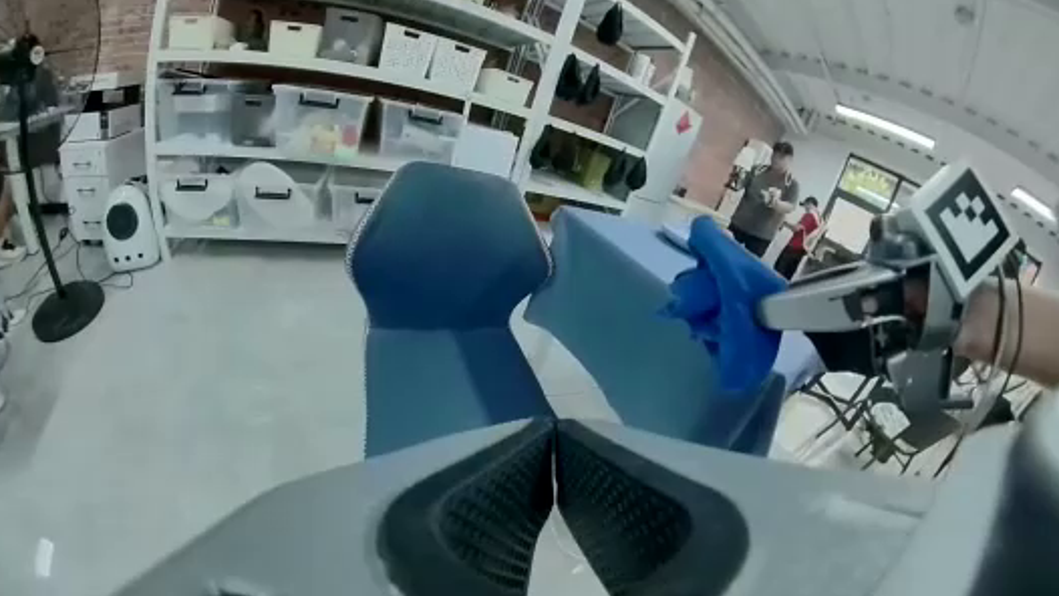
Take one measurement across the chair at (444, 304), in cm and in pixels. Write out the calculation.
Actual size ≈ 40.8 cm
Edges: (365, 312), (525, 296)
Size in the image = √((525 − 365)² + (312 − 296)²) = 161 px
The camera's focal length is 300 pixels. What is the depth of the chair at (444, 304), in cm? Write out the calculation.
Depth = focal length × actual size / size in the image = 300 × 40.8 / 161 = 76.0 cm
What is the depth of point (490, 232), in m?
0.734
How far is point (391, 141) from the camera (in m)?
1.416
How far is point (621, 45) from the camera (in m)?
2.304
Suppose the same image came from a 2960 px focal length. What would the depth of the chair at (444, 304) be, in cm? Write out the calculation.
Depth = focal length × actual size / size in the image = 2960 × 40.8 / 161 = 750.1 cm
